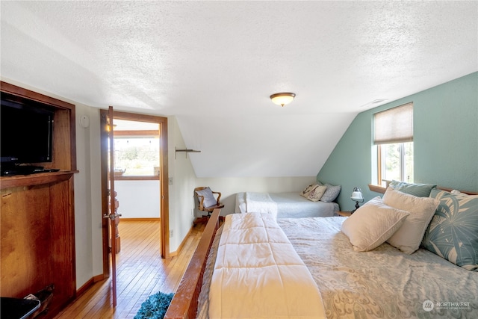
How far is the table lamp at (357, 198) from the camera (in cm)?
279.5
